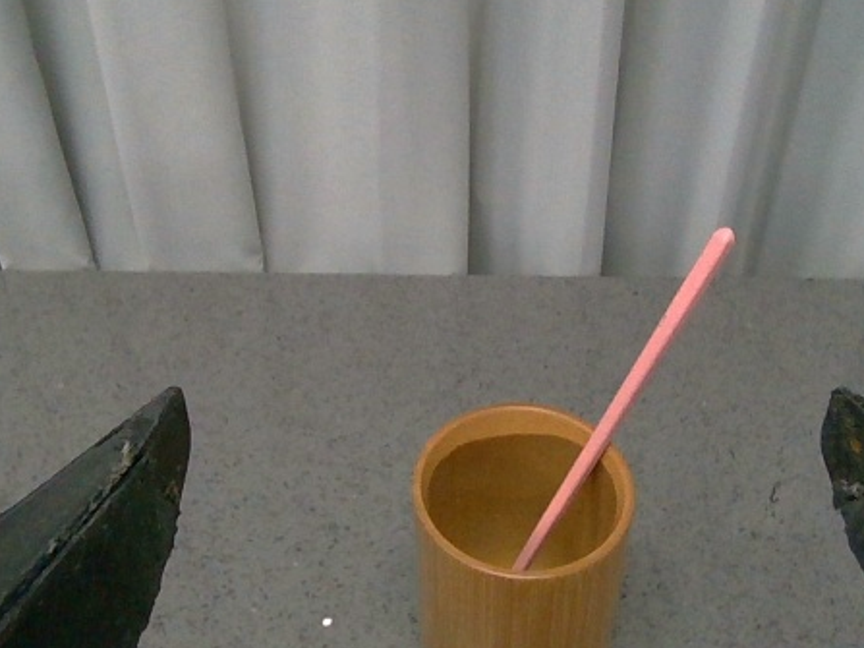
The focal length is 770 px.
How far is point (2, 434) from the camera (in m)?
0.483
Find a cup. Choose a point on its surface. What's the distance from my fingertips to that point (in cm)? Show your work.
Where the fingertips would meet: pixel (488, 408), depth ≈ 10.0 cm
Cup: pixel (501, 631), depth ≈ 27.3 cm
Forward = object depth - fingertip depth = 27.3 - 10.0 = 17.3 cm
Right of the fingertips ≈ 1.8 cm
Down from the fingertips ≈ 11.9 cm
Distance = √(forward² + right² + down²) = √(17.3² + 1.8² + 11.9²) = 21.1 cm
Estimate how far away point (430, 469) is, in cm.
29.7
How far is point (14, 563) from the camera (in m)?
0.068
